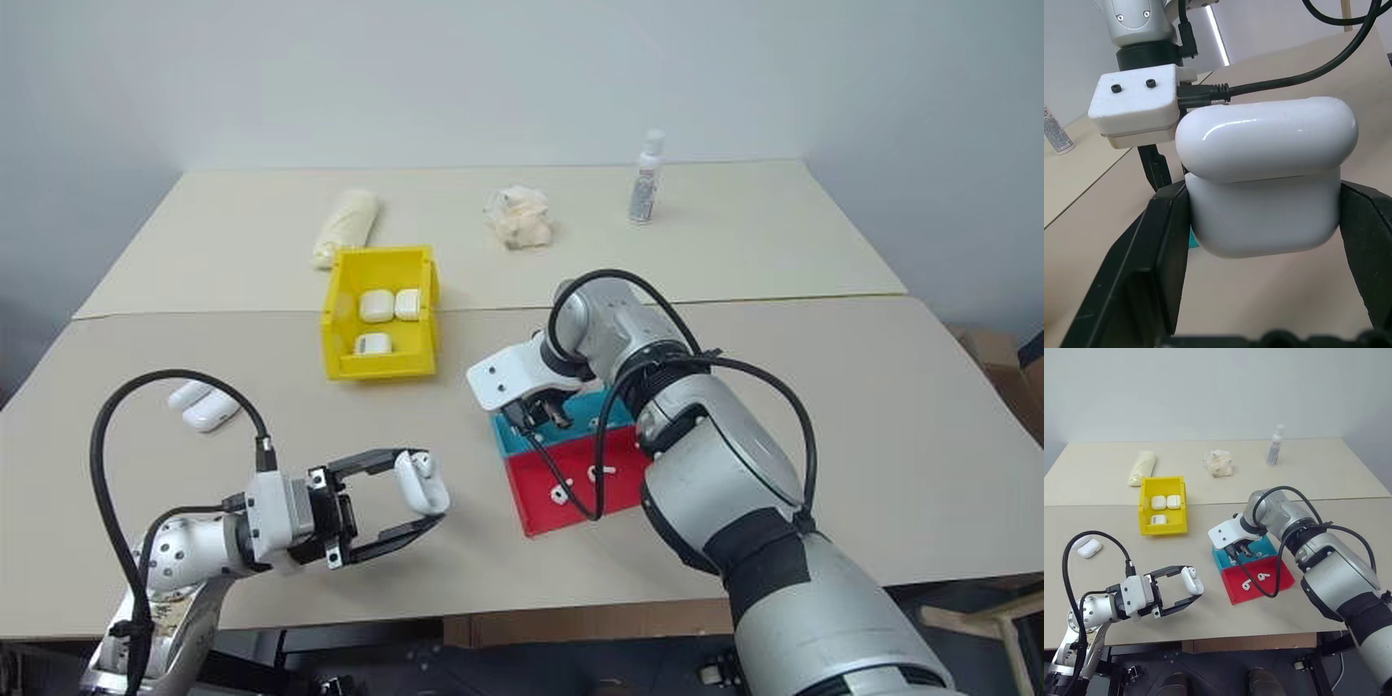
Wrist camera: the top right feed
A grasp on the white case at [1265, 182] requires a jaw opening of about 48 millimetres.
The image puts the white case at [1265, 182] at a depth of 85 millimetres.
